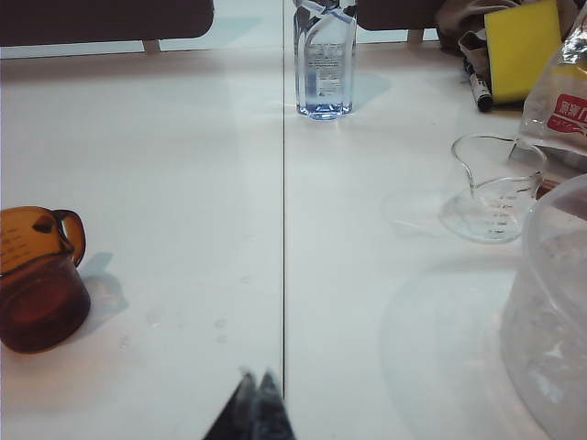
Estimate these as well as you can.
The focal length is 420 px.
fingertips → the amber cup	17.6 cm
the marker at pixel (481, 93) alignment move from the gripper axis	19.7 cm right and 3.9 cm down
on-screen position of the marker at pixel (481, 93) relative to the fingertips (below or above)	above
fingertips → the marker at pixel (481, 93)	44.4 cm
